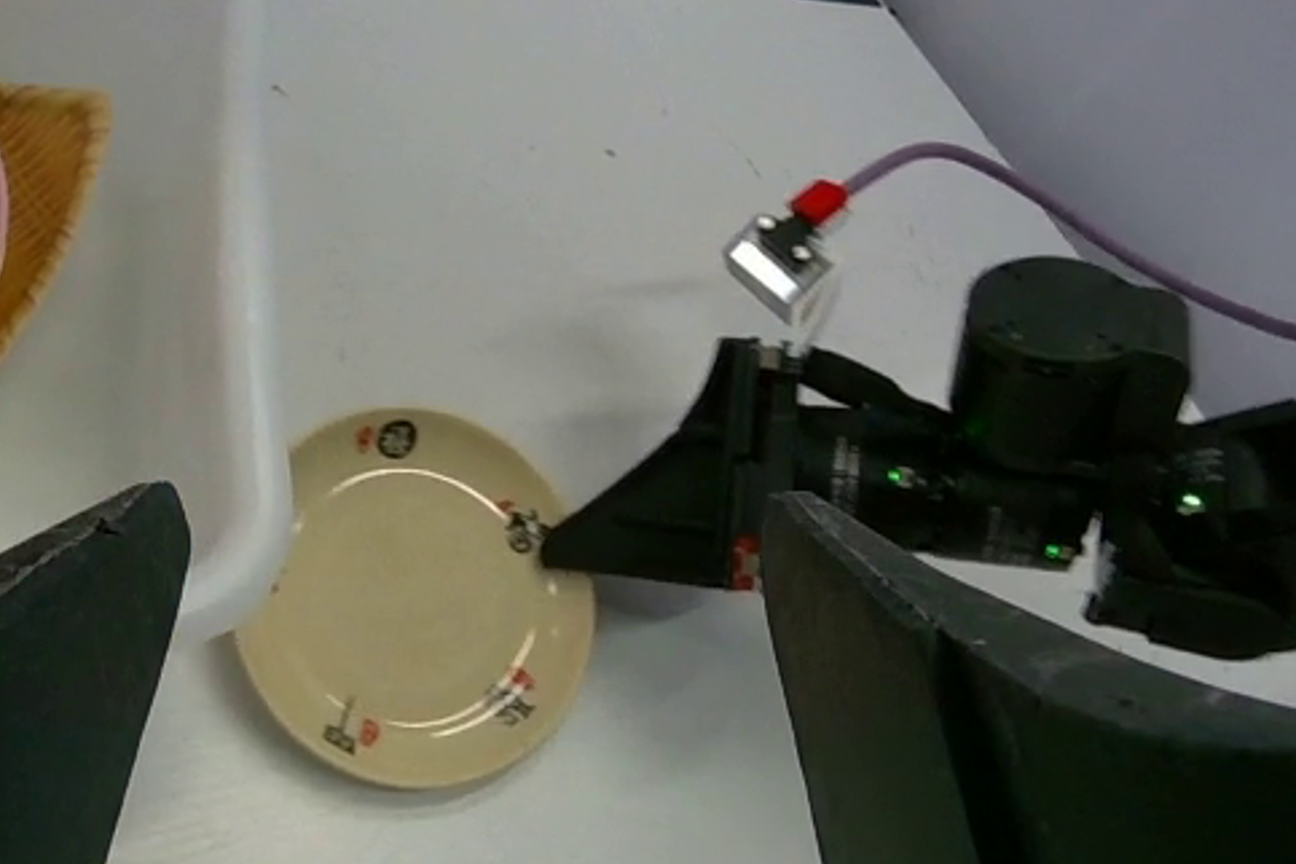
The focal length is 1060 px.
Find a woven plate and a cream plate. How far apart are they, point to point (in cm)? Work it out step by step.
Woven plate: at (52, 130), depth ≈ 43.2 cm
Cream plate: at (414, 650), depth ≈ 42.0 cm
Gap in the image plane ≈ 25.9 cm
Depth gap = 43.2 - 42.0 = 1.2 cm
Straight-line distance = sqrt(gap in the image plane^2 + depth gap^2) = sqrt(25.9^2 + 1.2^2) = 25.9 cm
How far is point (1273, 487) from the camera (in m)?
0.345
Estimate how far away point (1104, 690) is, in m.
0.076
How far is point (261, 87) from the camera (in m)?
0.399
